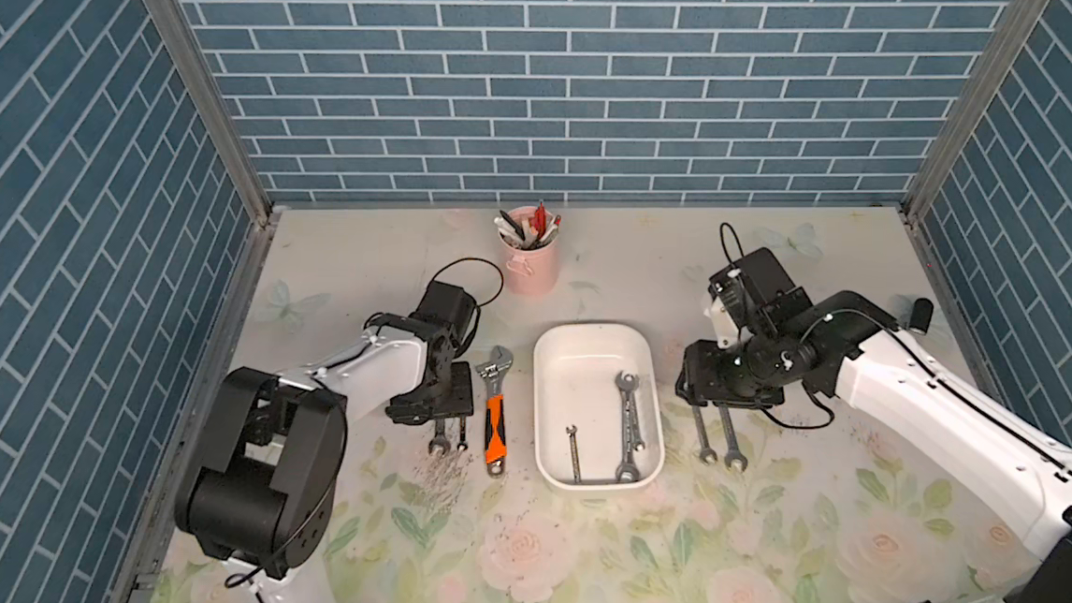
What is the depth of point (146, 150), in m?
0.941
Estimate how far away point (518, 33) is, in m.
1.007
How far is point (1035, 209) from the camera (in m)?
0.962
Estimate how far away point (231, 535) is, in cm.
48.5
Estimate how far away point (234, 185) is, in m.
1.189
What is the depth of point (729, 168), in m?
1.202
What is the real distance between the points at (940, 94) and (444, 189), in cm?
83.9
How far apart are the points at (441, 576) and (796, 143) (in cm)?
86.3
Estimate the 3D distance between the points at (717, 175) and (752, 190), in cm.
8.4
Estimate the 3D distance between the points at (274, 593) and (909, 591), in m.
0.720
